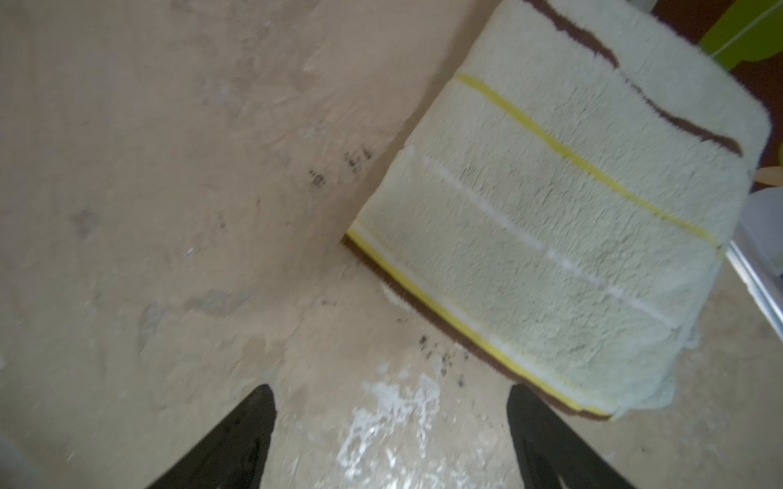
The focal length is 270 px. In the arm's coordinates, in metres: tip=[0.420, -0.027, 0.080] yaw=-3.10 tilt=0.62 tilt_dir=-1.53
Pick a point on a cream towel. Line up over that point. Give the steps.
Cream towel: at (550, 214)
Where the gripper would land: (391, 354)
Gap right in the image: about 0.087 m
Gap up in the image: about 0.073 m
Image right, in the arm's axes = (cos(yaw), sin(yaw)) = (cos(-3.10), sin(-3.10)) = (-0.999, -0.042)
Image up, in the arm's axes = (-sin(yaw), cos(yaw)) = (0.042, -0.999)
Move = gap right * image right + gap up * image up = 0.087 * (-0.999, -0.042) + 0.073 * (0.042, -0.999) = (-0.084, -0.077) m
Goal = tip + move = (0.420, -0.027) + (-0.084, -0.077) = (0.336, -0.104) m
Length of the move = sqrt((-0.084)^2 + (-0.077)^2) = 0.114 m
Lined up before moving (within 0.02 m)? 0.114 >= 0.02, so no
